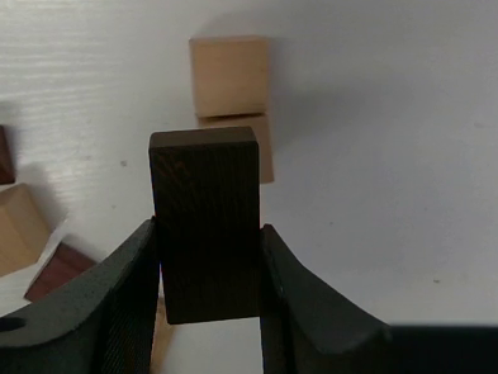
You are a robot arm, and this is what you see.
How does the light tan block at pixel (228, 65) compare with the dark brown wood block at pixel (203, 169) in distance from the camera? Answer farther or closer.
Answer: Farther.
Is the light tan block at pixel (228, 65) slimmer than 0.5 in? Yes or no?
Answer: No.
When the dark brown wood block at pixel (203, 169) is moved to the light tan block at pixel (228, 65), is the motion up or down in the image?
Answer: Up.
